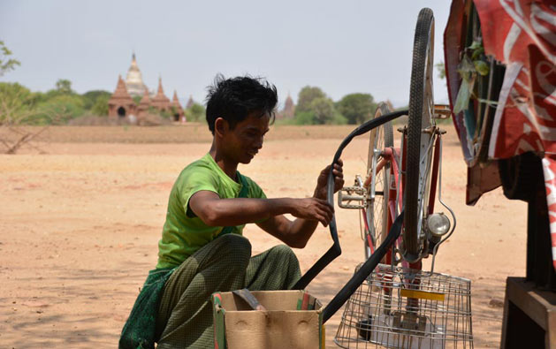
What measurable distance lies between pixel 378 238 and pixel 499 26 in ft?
7.65

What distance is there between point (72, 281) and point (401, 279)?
3.28 meters

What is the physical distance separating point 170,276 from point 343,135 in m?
31.8

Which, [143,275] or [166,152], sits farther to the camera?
[166,152]

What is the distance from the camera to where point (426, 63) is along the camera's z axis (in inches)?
112

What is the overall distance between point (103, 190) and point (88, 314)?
24.5 feet

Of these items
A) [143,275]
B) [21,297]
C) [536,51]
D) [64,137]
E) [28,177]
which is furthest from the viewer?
[64,137]

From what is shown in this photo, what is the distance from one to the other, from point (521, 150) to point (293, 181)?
1063 cm

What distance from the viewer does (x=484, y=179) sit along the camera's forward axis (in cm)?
283

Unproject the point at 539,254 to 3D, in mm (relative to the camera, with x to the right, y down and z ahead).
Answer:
(1007, 306, 2535)

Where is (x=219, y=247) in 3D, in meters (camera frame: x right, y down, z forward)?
(-0.24, 0.30, 2.69)

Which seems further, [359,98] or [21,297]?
[359,98]

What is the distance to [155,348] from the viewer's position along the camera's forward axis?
2.97 metres

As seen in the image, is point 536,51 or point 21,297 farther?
point 21,297

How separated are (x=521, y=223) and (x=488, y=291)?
3.93 meters

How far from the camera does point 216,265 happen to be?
8.87 ft

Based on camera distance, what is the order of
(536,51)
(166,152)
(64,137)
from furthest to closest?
(64,137) > (166,152) > (536,51)

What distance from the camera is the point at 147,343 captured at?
2.78m

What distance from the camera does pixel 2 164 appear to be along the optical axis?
50.2ft

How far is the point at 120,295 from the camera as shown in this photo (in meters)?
4.80

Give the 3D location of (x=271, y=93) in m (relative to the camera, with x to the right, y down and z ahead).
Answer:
(-0.03, -0.36, 2.94)

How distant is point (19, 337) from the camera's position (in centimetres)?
368

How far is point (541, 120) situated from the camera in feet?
6.81
